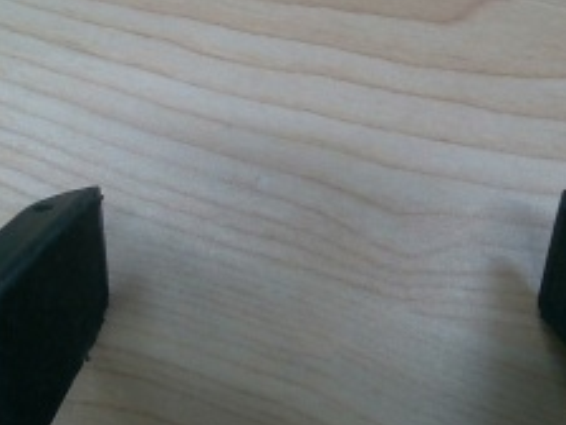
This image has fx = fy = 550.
Looking through the camera, the spot at pixel (347, 155) is about 118 millimeters away.
Looking at the spot at pixel (514, 304) and the spot at pixel (493, 13), what sits nearer the lens is the spot at pixel (514, 304).
The distance from the camera to the spot at pixel (425, 170) is 117 millimeters.
In camera coordinates, the spot at pixel (344, 345) has a depth of 101 millimeters.
Along the camera's viewing axis, the spot at pixel (112, 378) is 97 millimeters out.
Going straight from the spot at pixel (112, 378) to the spot at pixel (514, 304) covers 75 millimeters.
The distance separating the spot at pixel (344, 345) and the spot at pixel (360, 1) is roughly 86 millimeters.
